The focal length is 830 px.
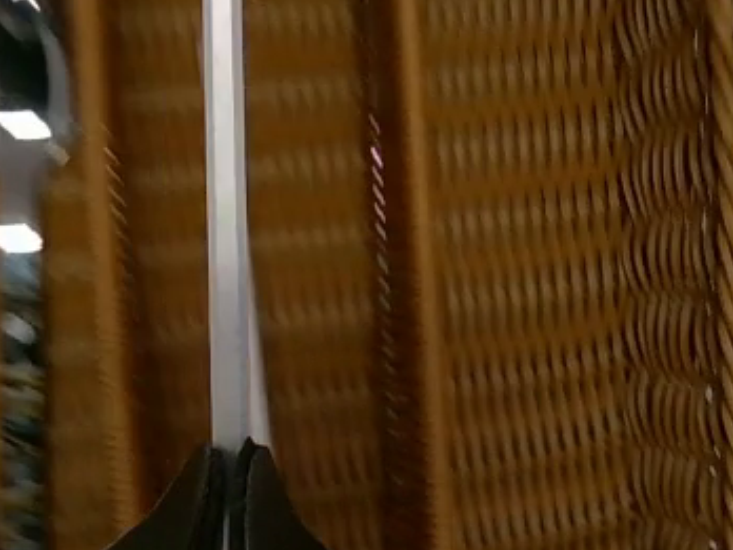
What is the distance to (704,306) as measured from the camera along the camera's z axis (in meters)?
0.270

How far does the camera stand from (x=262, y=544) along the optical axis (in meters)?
0.092

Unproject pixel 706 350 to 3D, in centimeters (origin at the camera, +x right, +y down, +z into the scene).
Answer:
(10.6, 2.5, 27.2)

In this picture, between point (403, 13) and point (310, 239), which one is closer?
point (403, 13)

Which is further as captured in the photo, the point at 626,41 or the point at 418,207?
the point at 626,41

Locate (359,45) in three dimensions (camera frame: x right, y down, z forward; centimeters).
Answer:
(-0.3, -7.4, 28.0)

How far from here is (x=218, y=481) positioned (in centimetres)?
11.8

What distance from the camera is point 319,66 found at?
27.8 cm

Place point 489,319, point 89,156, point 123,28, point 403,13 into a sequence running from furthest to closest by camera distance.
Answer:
point 489,319
point 123,28
point 403,13
point 89,156

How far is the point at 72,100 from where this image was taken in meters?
0.241

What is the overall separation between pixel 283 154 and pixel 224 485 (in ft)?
0.566

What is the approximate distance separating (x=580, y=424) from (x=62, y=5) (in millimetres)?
220

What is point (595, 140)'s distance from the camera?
1.003ft

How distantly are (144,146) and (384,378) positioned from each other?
0.355 feet

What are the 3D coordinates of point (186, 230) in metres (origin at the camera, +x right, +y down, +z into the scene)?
(-0.059, -0.014, 0.267)

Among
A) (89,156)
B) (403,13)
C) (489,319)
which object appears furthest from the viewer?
(489,319)

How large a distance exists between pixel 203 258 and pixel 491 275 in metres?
0.100

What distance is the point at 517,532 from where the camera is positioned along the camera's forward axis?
0.296 m

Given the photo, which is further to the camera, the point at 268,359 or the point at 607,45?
the point at 607,45

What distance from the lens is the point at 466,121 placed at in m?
0.293

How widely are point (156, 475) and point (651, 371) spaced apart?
0.173 metres

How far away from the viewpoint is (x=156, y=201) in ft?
0.869

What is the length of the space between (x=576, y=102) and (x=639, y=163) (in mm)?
30
